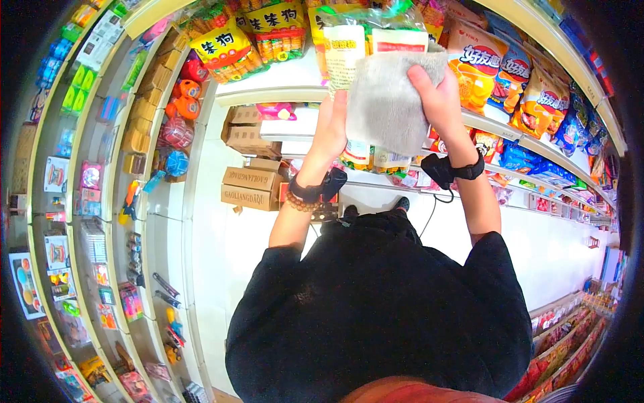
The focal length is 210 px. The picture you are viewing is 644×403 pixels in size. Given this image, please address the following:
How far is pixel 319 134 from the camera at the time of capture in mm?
304

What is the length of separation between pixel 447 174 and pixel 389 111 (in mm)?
157

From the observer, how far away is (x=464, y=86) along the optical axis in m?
0.302

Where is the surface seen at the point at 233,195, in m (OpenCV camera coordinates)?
(-0.558, -0.058, 1.300)

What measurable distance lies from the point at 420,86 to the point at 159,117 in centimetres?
175.4

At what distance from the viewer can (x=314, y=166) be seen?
0.323 meters

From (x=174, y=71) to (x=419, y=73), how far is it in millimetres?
1823

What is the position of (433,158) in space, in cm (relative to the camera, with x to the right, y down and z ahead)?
(19.3, -7.5, 30.0)

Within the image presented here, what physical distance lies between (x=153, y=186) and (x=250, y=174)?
2.539 feet

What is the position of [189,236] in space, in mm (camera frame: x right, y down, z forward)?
(-1186, 301, 1634)

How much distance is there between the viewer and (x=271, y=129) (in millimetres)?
806

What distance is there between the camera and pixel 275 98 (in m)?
0.460

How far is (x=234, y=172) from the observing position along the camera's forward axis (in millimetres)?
1304

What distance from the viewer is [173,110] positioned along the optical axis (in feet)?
4.097

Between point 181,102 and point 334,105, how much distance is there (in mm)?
1699

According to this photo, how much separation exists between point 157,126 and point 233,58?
136.9 cm

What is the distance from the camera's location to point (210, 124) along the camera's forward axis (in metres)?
1.689

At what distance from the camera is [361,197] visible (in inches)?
59.70
